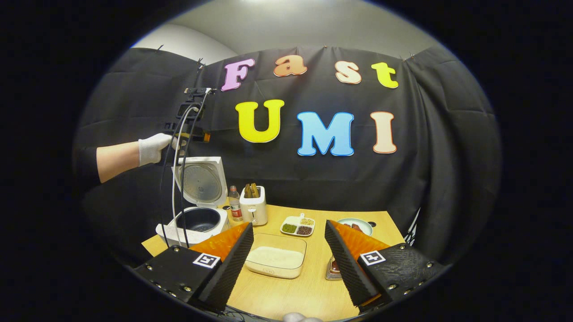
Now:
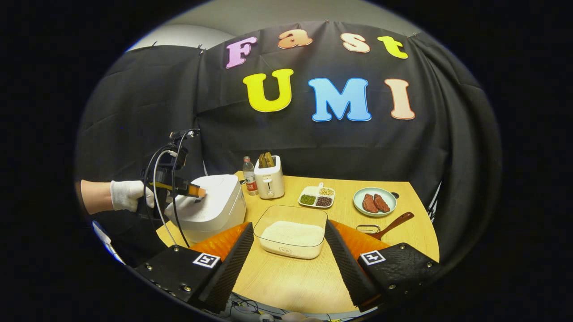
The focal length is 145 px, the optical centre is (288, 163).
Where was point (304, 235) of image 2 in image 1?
[285, 258]
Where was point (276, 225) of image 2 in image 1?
[259, 250]
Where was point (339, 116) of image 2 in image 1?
[323, 151]
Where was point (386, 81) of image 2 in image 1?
[371, 115]
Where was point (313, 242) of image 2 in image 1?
[294, 265]
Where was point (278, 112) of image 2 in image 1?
[266, 143]
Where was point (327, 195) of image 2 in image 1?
[307, 224]
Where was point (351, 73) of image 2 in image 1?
[339, 106]
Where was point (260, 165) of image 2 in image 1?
[246, 195]
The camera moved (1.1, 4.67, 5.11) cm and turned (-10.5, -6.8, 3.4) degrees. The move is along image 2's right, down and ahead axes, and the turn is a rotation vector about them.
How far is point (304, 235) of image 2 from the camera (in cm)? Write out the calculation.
Match in image 1: (285, 258)
Lens distortion: too large to triangulate
Depth ≈ 41.7 cm
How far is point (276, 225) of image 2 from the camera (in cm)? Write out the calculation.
Match in image 1: (259, 250)
Lens distortion: too large to triangulate
Depth ≈ 47.1 cm
